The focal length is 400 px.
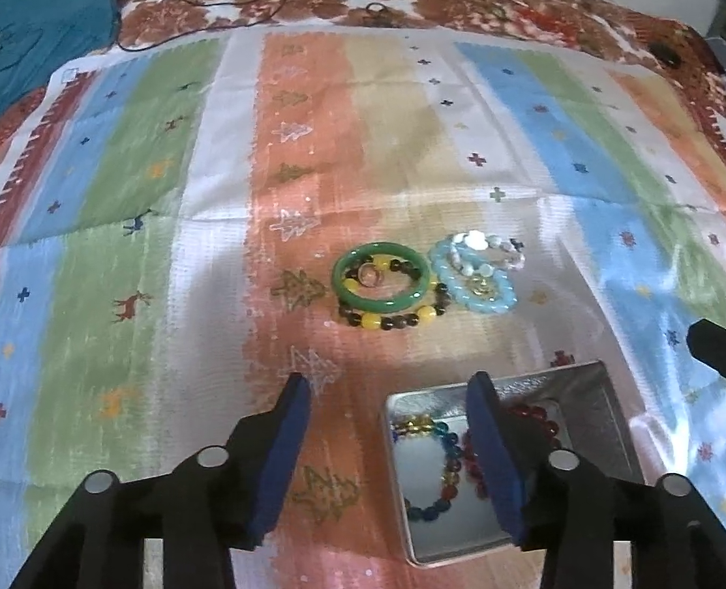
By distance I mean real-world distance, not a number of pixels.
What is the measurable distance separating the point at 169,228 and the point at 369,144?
0.215 meters

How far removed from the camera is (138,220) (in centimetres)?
31.6

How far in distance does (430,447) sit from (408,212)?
20.1 centimetres

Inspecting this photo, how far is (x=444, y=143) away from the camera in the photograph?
400 mm

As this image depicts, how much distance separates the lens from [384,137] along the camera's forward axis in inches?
15.84

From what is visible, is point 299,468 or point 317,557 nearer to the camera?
point 317,557

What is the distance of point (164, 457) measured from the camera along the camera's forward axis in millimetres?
218

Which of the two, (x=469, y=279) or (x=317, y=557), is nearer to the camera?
(x=317, y=557)

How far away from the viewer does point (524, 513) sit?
6.4 cm

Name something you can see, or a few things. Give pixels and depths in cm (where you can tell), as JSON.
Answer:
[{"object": "striped cloth", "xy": [119, 260], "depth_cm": 29.6}, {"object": "red bead bracelet", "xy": [539, 416]}, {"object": "teal garment", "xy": [29, 18]}, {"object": "multicoloured bead bracelet", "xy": [436, 472]}, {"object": "yellow-and-brown bead bracelet", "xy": [399, 316]}, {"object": "light blue bead bracelet", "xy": [479, 285]}]

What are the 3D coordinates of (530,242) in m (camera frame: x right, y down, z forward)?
(0.151, -0.047, 0.337)

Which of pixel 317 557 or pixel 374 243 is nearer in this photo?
pixel 317 557

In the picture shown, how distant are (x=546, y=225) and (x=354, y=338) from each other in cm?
21.3

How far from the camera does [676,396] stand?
259mm

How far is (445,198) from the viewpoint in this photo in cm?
35.7

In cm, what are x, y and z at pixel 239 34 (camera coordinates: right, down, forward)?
(-20.6, -41.5, 52.4)

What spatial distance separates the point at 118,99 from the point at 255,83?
0.672 feet

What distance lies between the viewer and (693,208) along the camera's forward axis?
15.86 inches
